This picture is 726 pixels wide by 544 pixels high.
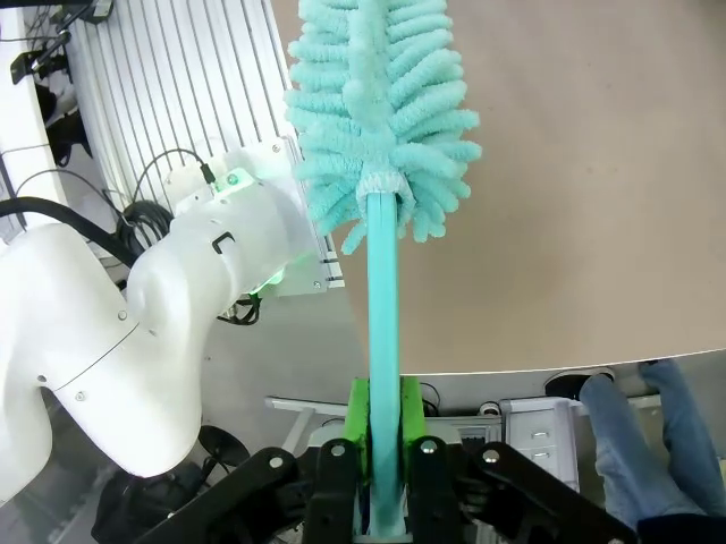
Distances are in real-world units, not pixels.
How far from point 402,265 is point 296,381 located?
4.344ft

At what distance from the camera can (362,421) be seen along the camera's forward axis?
115 millimetres

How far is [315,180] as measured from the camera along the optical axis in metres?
0.139

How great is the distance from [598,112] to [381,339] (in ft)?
1.024

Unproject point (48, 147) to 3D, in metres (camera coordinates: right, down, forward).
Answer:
(-0.542, -0.243, 0.573)

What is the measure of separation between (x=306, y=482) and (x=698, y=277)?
0.427 meters

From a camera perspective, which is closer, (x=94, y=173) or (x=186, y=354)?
(x=186, y=354)

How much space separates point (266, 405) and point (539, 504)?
186.8 cm

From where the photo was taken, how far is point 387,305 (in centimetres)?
12.3

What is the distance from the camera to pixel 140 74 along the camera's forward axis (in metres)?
0.542

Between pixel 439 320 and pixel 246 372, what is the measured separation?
1.458 metres

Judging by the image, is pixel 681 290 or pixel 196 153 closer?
pixel 681 290

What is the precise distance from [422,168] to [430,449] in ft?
0.275

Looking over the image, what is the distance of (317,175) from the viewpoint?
0.134m

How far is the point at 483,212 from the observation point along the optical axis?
379mm

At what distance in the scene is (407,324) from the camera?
47.7cm

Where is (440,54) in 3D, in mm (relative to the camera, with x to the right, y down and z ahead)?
(30, -75, 120)

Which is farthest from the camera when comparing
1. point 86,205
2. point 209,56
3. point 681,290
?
point 86,205

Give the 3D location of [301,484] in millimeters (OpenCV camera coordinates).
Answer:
(-12, 50, 94)

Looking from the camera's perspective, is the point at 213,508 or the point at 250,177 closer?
the point at 213,508

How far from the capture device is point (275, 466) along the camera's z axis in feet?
0.309

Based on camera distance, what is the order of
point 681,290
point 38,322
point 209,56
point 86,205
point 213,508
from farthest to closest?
1. point 86,205
2. point 209,56
3. point 681,290
4. point 38,322
5. point 213,508

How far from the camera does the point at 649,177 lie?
297 mm
